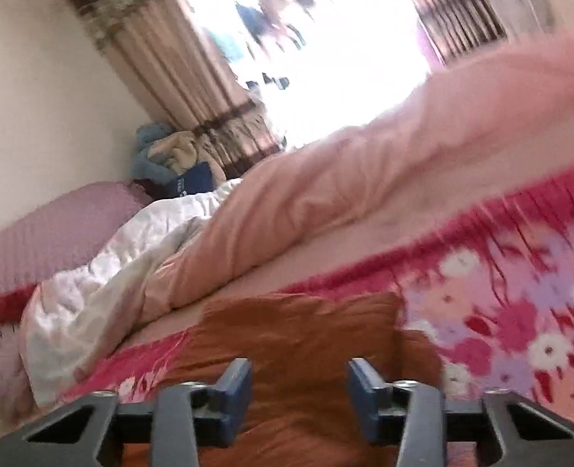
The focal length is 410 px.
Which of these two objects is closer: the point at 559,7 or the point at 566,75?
the point at 566,75

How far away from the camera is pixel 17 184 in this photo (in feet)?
6.23

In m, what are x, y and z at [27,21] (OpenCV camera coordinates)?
(-1.785, -1.519, 2.163)

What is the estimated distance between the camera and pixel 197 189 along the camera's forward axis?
7.942ft

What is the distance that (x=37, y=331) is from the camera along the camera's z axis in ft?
3.17

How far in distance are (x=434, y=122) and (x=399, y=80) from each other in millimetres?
2087

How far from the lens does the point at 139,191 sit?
2416 millimetres

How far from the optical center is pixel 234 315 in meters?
0.38

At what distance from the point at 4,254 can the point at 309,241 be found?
56.30 inches

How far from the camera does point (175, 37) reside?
2.38m

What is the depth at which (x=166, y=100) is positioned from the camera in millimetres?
2631

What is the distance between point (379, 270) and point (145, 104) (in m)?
2.77

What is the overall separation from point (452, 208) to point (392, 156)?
0.805ft

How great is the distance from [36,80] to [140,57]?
737 millimetres

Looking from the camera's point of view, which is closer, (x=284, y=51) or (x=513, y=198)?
(x=513, y=198)

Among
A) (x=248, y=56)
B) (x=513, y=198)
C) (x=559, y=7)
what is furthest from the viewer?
(x=248, y=56)

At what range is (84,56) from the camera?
2.62 metres

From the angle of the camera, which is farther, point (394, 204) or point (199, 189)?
point (199, 189)

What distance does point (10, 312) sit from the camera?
1159mm

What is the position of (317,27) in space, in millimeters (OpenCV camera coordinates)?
(214, -1556, 2827)

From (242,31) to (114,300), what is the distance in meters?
2.59

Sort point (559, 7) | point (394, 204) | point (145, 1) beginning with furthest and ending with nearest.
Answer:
point (145, 1)
point (559, 7)
point (394, 204)

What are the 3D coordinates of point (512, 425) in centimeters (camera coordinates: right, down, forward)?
(4.5, 3.7, 6.7)
